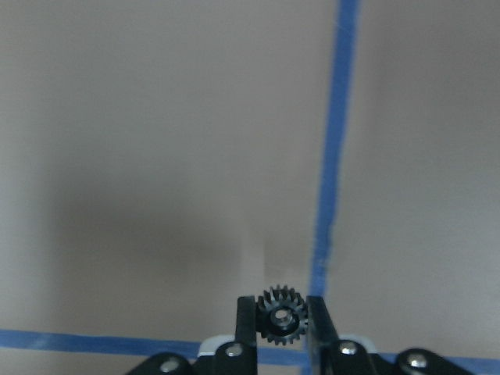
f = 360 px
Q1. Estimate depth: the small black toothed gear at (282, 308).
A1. Estimated at 14.6 centimetres.

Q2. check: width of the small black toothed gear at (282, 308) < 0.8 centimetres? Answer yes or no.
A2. No

